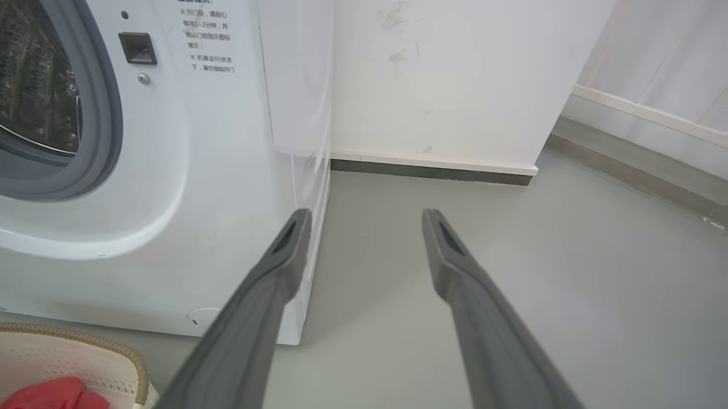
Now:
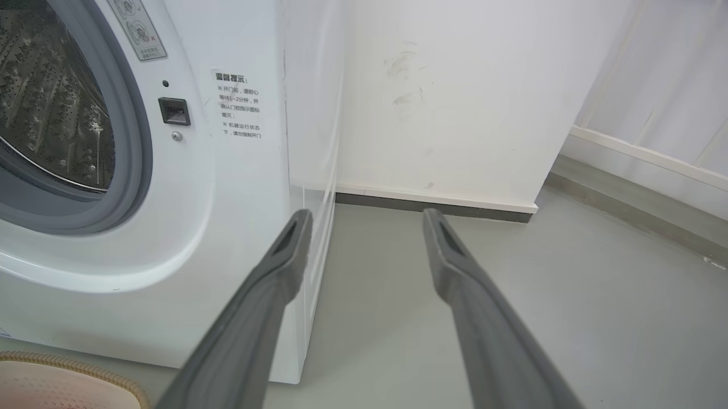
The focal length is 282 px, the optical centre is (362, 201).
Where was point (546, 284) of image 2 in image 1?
[545, 245]
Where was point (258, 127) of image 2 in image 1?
[230, 59]
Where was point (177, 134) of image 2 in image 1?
[143, 76]
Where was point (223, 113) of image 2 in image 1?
[189, 44]
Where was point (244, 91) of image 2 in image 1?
[211, 14]
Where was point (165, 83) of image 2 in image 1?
[124, 14]
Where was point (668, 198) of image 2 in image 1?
[670, 159]
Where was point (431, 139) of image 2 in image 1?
[429, 99]
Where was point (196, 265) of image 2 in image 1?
[180, 226]
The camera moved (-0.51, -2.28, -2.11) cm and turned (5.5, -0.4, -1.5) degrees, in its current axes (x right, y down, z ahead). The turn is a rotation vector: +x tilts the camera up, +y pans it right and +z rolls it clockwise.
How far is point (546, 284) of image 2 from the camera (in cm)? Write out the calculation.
Match in image 1: (545, 245)
Lens distortion: small
Without the rotation = (545, 245) rotated by (-5.5, 0.4, 1.5) degrees = (550, 278)
Parallax in y = 278 - 284 = -6 px, too small to triangulate
Depth: about 75.0 cm
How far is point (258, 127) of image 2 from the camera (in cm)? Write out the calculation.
Match in image 1: (230, 59)
Lens distortion: small
Without the rotation = (230, 59) rotated by (-5.5, 0.4, 1.5) degrees = (241, 89)
Parallax in y = 89 - 127 = -38 px
Pixels from centre = 89 - 201 = -112 px
Depth = (focal length * move down - pixels from centre * move ahead) / parallax = (282 * (-2.28) - (-112) * (-2.11)) / (-38) = (-642.96 - 236.32) / (-38) = -879.28 / (-38) = 23.1 cm
